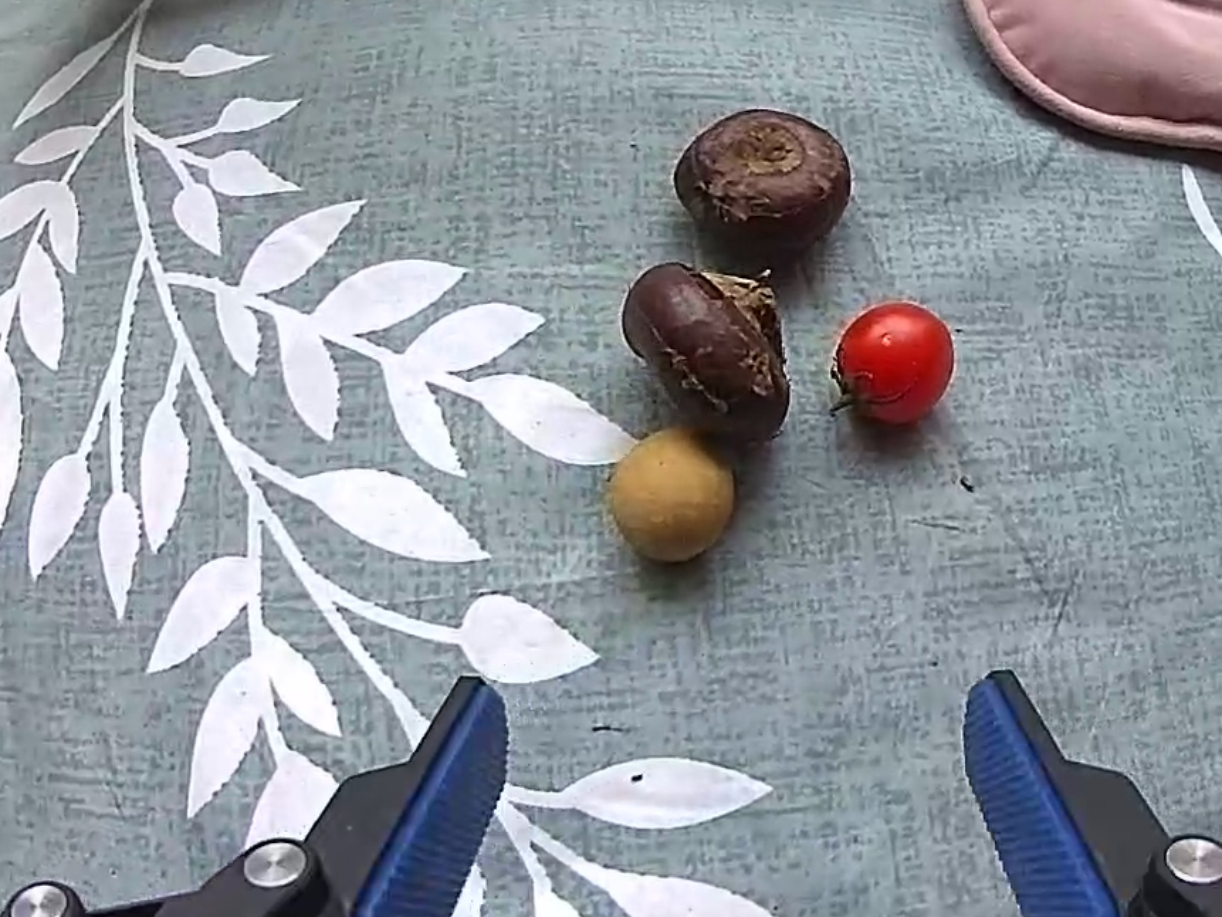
### In the camera's view, should the gripper head right or left to get from the red tomato near 897,355 to the small yellow fruit near 669,490?
Left

### Suppose the red tomato near 897,355 gets flicked horizontally so it crosses the whole picture before leaving. Does it go right or left?
Left

